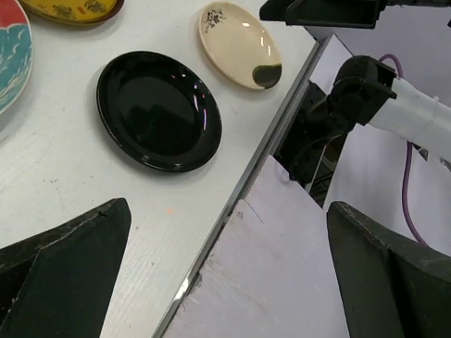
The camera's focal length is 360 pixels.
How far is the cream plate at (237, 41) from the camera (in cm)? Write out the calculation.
True size ~ 15.2 cm
Edges: (203, 9), (277, 83)
Size in pixels = sqrt((277 - 203)**2 + (83 - 9)**2) = 105 px
Depth = focal length * true size / size in pixels = 360 * 15.2 / 105 = 52.1 cm
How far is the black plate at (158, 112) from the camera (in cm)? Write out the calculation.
True size ~ 14.8 cm
Edges: (109, 63), (207, 160)
Size in pixels = sqrt((207 - 109)**2 + (160 - 63)**2) = 138 px
Depth = focal length * true size / size in pixels = 360 * 14.8 / 138 = 38.6 cm
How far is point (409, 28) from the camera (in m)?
0.702
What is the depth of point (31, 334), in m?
0.083
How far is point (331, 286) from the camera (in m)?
0.492
